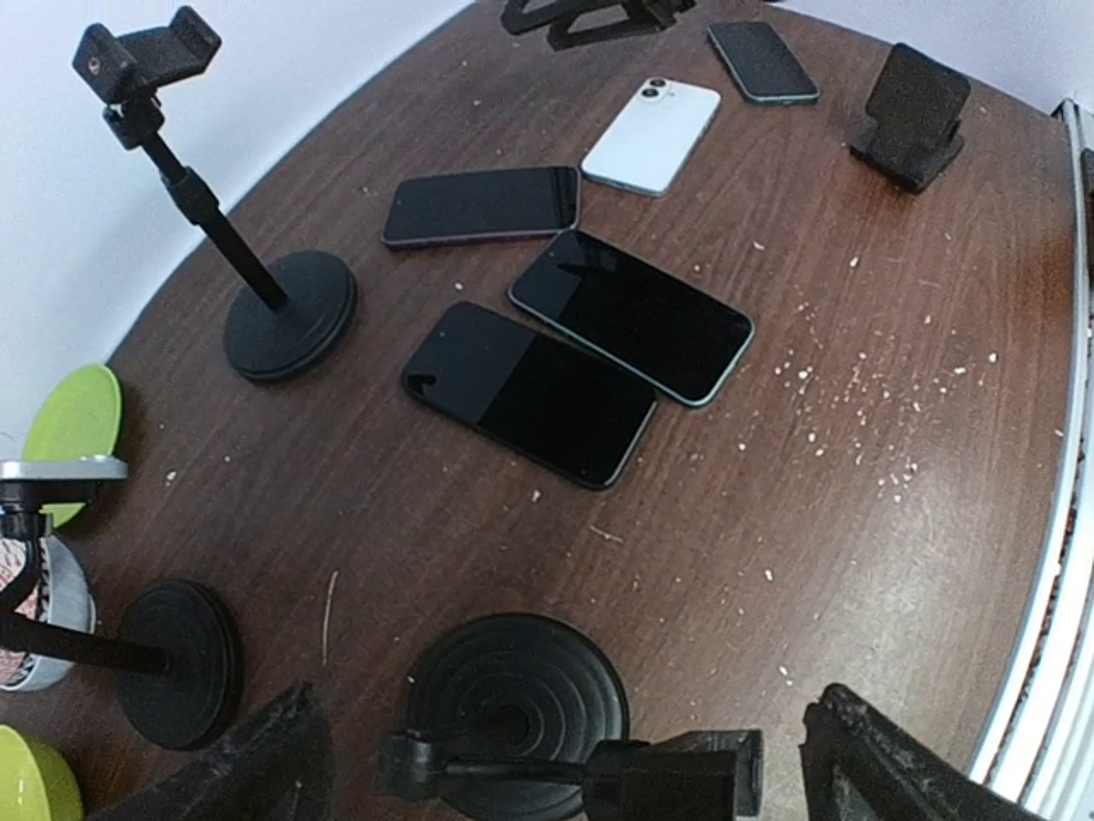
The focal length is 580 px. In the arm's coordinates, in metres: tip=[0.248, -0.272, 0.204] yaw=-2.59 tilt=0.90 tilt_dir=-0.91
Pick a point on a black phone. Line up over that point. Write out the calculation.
Black phone: at (556, 402)
Spot straight below the gripper: (618, 709)
Error right in the picture ~ -0.032 m
Error up in the picture ~ 0.167 m
Picture right, in the arm's axes = (cos(yaw), sin(yaw)) = (cos(-2.59), sin(-2.59)) = (-0.852, -0.524)
Picture up, in the arm's axes = (-sin(yaw), cos(yaw)) = (0.524, -0.852)
Move = error right * picture right + error up * picture up = -0.032 * (-0.852, -0.524) + 0.167 * (0.524, -0.852) = (0.115, -0.126) m
New position = tip + move = (0.248, -0.272) + (0.115, -0.126) = (0.363, -0.398) m
Distance to move = sqrt(0.115**2 + (-0.126)**2) = 0.171 m
Lined up before moving (within 0.02 m)? 0.171 >= 0.02, so no
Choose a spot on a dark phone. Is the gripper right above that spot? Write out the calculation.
Dark phone: at (594, 291)
Spot straight below the gripper: (618, 709)
Error right in the picture ~ -0.009 m
Error up in the picture ~ 0.241 m
Picture right, in the arm's axes = (cos(yaw), sin(yaw)) = (cos(-2.59), sin(-2.59)) = (-0.852, -0.524)
Picture up, in the arm's axes = (-sin(yaw), cos(yaw)) = (0.524, -0.852)
Move = error right * picture right + error up * picture up = -0.009 * (-0.852, -0.524) + 0.241 * (0.524, -0.852) = (0.134, -0.201) m
New position = tip + move = (0.248, -0.272) + (0.134, -0.201) = (0.382, -0.473) m
Distance to move = sqrt(0.134**2 + (-0.201)**2) = 0.242 m
Lined up (within 0.02 m)? 0.242 >= 0.02, so no
